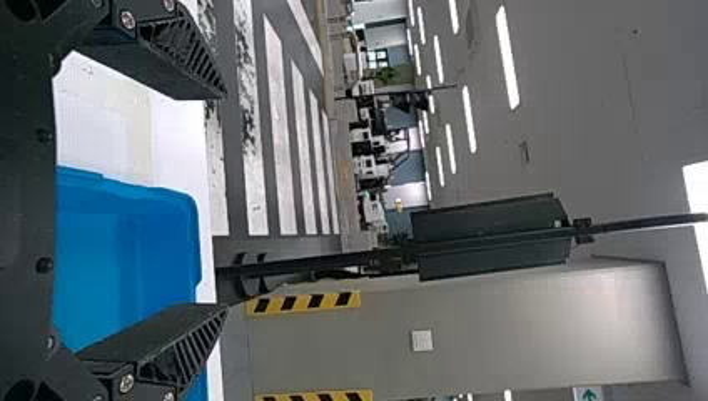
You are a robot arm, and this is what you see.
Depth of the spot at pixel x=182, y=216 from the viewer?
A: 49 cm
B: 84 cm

A

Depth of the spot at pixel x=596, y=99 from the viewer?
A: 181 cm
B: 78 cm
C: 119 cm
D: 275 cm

D

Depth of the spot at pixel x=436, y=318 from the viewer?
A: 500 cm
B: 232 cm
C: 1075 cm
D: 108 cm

B

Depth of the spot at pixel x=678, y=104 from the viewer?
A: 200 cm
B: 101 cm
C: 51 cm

A

